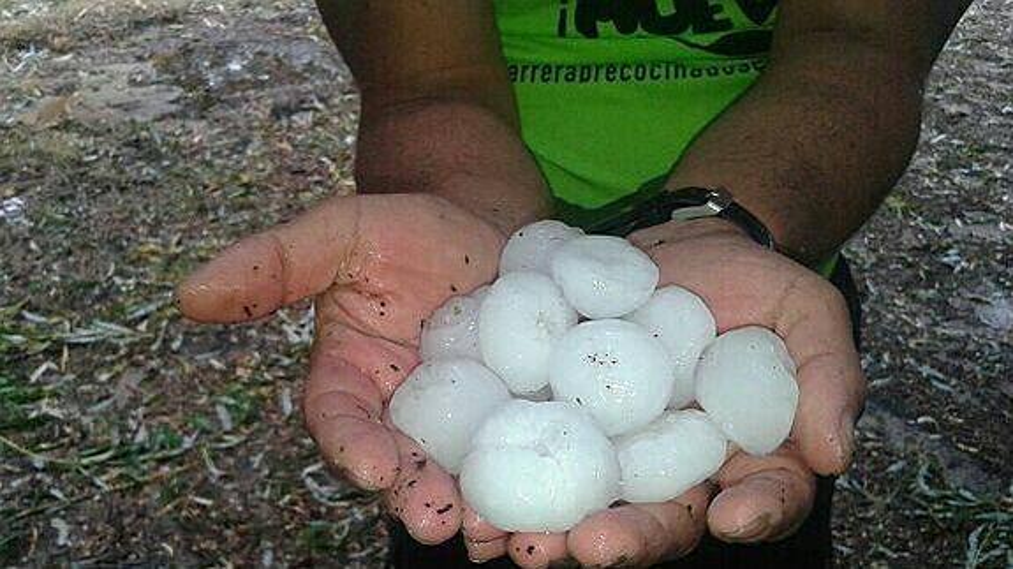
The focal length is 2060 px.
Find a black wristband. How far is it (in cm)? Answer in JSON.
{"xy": [682, 212], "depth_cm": 77.1}
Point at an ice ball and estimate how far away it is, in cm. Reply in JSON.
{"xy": [539, 467], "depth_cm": 68.5}
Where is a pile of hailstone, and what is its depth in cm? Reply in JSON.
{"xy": [587, 383], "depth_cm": 71.7}
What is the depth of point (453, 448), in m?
0.713
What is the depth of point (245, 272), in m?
0.685
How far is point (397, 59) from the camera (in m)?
0.864
